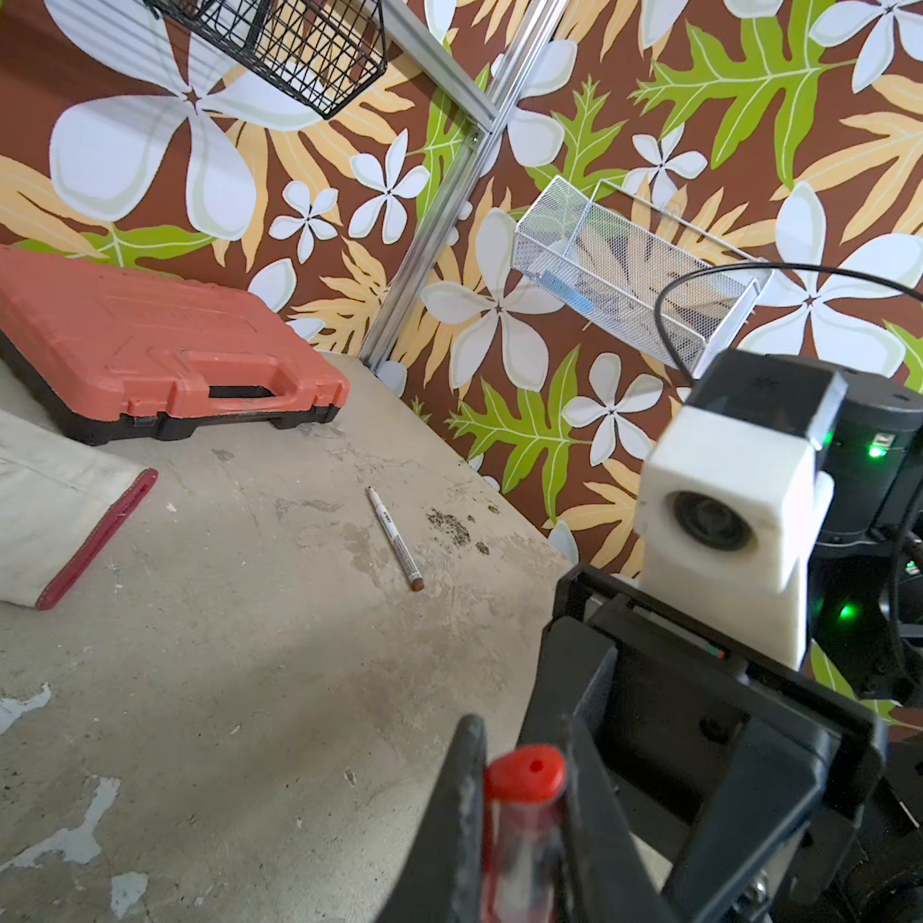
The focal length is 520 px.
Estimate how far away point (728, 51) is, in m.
0.623
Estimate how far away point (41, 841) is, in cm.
21.2
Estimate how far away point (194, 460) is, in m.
0.431
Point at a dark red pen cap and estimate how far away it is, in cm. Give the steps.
Pixel: (529, 774)
Endpoints: (485, 774), (565, 774)
Size in pixels = 565 - 485 = 80 px
Real size ≈ 1.2 cm
Depth = focal length * real size / size in pixels = 520 * 1.2 / 80 = 7.8 cm
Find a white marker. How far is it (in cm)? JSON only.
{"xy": [385, 521], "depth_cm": 51.0}
